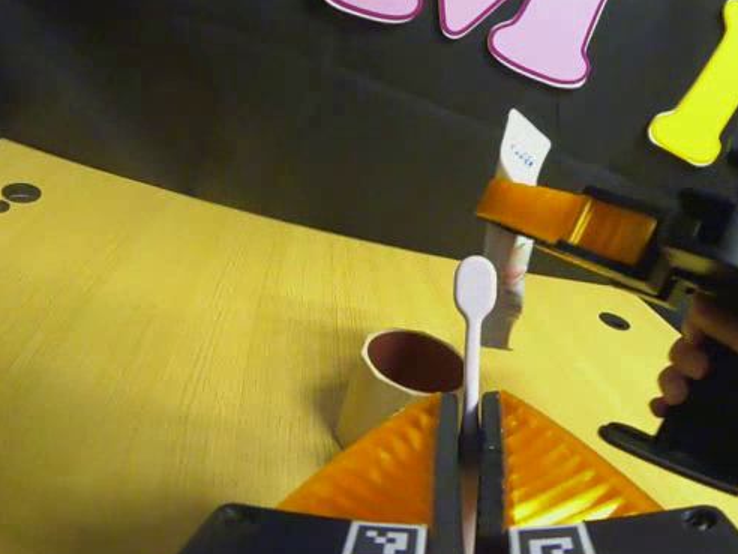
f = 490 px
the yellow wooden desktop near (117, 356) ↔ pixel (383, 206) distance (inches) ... 16
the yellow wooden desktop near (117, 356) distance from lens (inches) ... 14
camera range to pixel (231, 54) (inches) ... 19
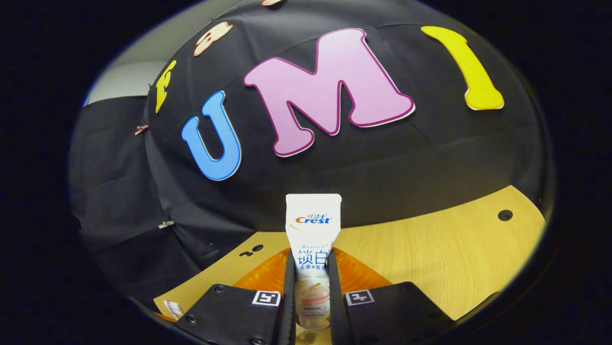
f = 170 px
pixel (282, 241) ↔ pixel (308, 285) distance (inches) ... 21
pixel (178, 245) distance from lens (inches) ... 27
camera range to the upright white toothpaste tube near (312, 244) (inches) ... 5
